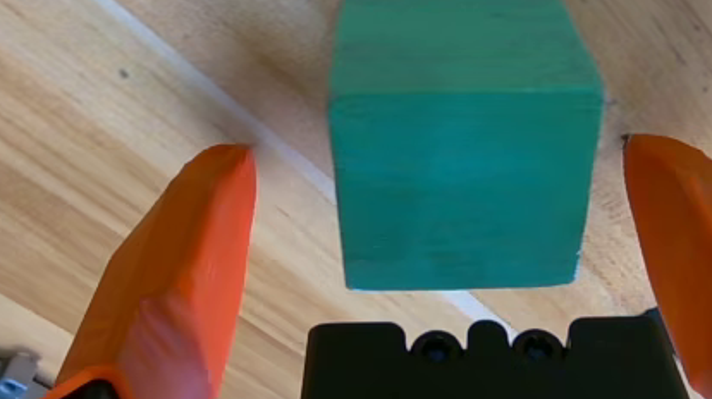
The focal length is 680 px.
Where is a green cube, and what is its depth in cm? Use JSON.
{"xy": [466, 92], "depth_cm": 9.6}
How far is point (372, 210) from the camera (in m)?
0.108
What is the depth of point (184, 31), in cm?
13.5
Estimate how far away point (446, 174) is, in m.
0.104
